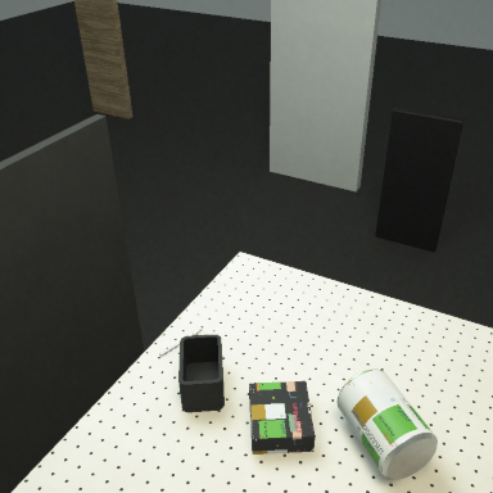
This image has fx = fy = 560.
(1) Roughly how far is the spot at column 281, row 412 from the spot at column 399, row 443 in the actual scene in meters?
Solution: 0.150
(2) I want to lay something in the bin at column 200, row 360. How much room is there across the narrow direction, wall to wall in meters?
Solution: 0.046
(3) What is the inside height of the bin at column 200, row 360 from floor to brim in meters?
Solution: 0.048
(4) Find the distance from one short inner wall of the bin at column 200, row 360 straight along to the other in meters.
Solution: 0.077
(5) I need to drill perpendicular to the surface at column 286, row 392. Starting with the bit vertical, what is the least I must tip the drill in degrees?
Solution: 0
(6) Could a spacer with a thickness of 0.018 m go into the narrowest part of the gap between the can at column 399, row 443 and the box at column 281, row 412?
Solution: Yes
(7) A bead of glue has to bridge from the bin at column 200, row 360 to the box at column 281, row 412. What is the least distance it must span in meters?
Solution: 0.033
